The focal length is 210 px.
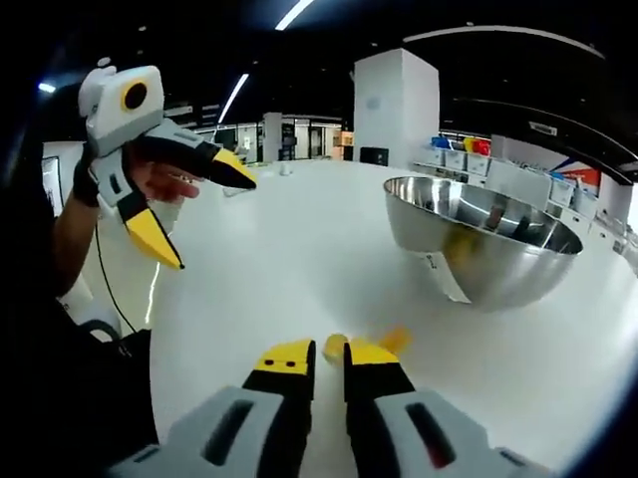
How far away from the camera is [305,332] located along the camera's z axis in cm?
14.1

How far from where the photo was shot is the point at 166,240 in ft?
0.341

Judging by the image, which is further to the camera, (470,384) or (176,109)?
(176,109)

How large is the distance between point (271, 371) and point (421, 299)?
147 mm

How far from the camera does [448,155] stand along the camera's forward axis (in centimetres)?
212.7

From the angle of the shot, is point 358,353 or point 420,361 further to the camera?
point 420,361

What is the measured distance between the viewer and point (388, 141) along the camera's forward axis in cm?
272.6

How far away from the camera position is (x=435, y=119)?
2716 mm

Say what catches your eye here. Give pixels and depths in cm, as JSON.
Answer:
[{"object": "worktop", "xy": [269, 270], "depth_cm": 21.3}, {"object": "steel bowl", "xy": [479, 234], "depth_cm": 8.3}, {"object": "yellow QQ candy", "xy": [335, 345], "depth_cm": 12.9}]

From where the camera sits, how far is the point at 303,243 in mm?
270

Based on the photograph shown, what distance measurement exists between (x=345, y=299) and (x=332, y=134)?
599.5 centimetres

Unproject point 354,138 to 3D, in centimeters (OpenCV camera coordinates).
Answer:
(43.2, -171.8, 326.5)

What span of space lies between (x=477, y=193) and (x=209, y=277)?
316 millimetres

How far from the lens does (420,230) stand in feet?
0.383

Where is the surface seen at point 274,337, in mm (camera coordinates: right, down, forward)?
(-39, 70, 136)

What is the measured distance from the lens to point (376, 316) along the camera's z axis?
156 millimetres

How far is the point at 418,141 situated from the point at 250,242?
10.331 feet

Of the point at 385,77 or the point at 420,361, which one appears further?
the point at 385,77
